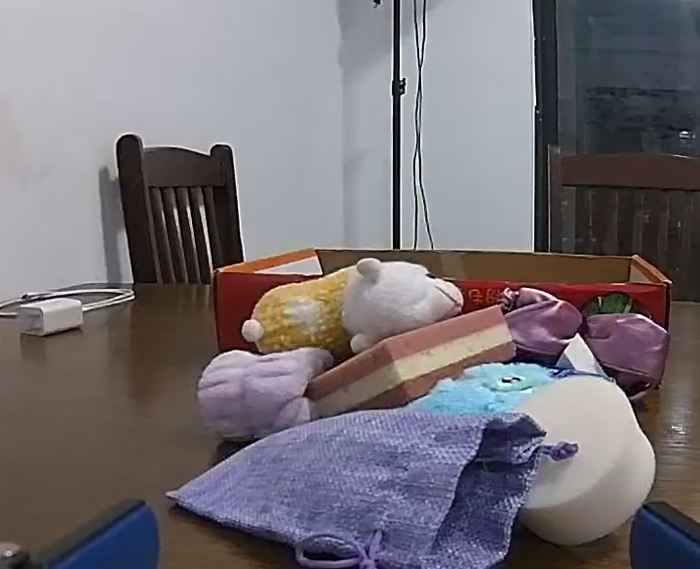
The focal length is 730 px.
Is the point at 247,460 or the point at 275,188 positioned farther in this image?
the point at 275,188

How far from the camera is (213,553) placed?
253 mm

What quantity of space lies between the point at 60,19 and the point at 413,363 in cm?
93.4

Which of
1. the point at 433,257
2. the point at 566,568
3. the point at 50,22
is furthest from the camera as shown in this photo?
the point at 50,22

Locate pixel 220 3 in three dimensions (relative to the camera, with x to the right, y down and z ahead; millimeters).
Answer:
(-287, -616, 1495)

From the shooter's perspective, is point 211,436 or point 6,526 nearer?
point 6,526

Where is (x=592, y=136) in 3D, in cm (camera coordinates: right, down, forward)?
(75.8, -47.8, 218.0)

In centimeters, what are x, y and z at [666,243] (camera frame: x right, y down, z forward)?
(68.1, -9.6, 146.9)

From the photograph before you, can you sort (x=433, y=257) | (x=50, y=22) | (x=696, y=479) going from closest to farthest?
(x=696, y=479), (x=433, y=257), (x=50, y=22)

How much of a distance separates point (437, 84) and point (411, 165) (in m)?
0.266

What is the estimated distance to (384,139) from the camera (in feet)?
7.332

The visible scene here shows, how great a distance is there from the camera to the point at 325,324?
1.432 feet

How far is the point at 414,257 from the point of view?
0.723 meters

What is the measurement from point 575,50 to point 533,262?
1.719m

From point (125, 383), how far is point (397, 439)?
11.99 inches

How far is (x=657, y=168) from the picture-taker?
4.516 feet

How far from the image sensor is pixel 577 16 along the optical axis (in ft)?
7.013

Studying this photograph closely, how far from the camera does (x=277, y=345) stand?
438mm

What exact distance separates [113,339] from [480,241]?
5.474 feet

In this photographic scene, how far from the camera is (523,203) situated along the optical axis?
2148 mm

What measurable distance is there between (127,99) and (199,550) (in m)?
1.090

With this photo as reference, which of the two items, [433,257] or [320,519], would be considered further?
[433,257]

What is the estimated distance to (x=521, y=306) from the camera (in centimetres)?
44.5
